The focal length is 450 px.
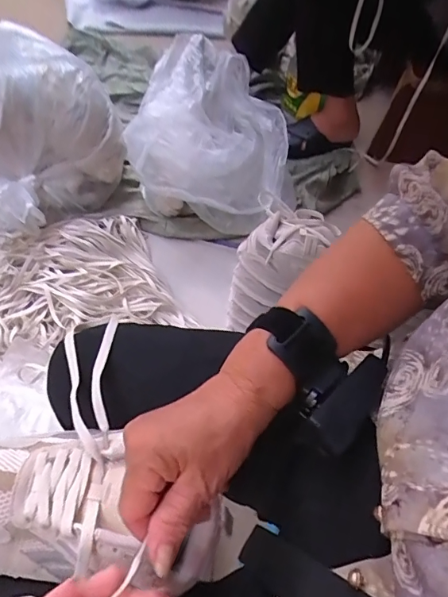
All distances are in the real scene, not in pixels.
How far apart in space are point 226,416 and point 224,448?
18 millimetres

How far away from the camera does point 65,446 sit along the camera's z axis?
342mm

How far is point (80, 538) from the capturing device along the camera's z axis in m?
0.297

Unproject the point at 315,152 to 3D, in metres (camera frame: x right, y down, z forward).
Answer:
(0.260, -0.412, 1.268)

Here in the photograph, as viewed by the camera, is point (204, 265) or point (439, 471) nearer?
point (439, 471)

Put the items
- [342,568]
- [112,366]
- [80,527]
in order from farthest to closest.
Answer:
[112,366] > [80,527] > [342,568]

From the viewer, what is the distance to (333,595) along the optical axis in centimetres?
25.5

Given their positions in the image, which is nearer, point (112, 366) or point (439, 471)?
point (439, 471)

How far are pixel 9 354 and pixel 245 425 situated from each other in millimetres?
686

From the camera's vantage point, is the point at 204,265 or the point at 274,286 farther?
the point at 204,265

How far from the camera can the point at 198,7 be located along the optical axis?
1.710m

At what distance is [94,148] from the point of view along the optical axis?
956mm

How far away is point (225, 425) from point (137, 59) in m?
1.488

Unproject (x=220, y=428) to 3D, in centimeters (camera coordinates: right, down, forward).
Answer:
(-0.2, 7.5, 25.8)

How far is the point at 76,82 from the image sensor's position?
90.8cm

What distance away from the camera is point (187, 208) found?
1024 millimetres

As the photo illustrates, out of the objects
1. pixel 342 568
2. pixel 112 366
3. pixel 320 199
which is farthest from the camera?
pixel 320 199

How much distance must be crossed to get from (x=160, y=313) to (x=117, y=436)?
537 mm

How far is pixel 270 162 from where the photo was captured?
1012 millimetres

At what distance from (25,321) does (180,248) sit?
361 mm

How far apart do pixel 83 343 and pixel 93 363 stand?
4.1 centimetres

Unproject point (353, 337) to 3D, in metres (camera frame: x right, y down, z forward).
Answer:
(0.084, 0.025, 0.290)

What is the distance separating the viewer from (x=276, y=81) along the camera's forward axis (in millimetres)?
1331
